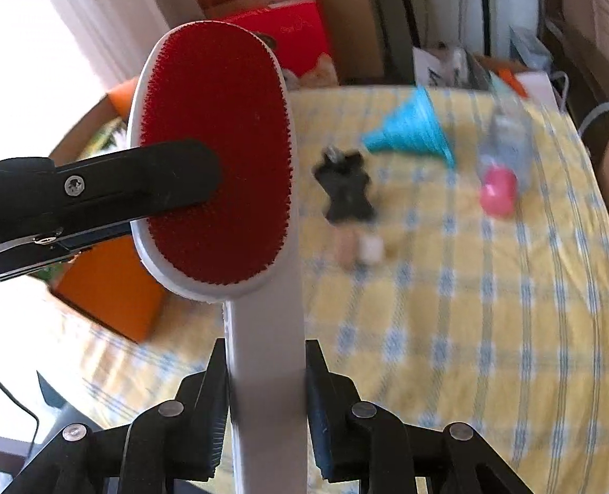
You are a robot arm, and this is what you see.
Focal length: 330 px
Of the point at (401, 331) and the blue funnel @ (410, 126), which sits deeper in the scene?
The blue funnel @ (410, 126), it's more distant.
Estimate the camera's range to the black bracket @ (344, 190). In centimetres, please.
Close to 23.2 cm.
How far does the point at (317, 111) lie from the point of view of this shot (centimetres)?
Estimated at 34.0 cm.
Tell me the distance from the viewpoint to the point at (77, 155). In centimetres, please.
Looks like 36.0 cm.
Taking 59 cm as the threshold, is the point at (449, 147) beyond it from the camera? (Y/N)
N.
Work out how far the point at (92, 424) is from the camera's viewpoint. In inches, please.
7.6 in.
